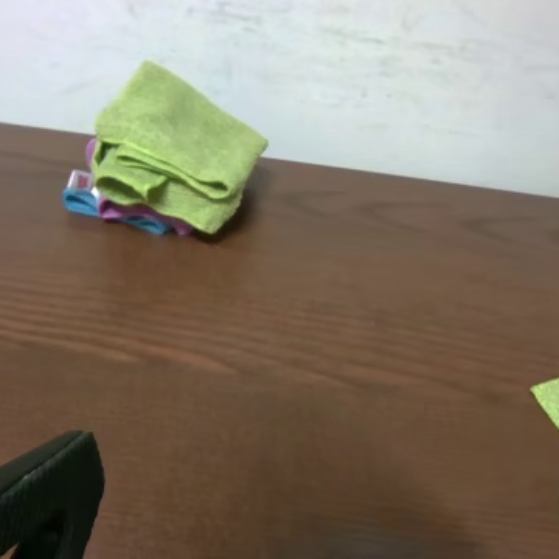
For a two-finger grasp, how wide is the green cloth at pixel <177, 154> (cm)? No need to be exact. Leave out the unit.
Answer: 13
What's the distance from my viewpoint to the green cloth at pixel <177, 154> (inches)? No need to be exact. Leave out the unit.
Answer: 16
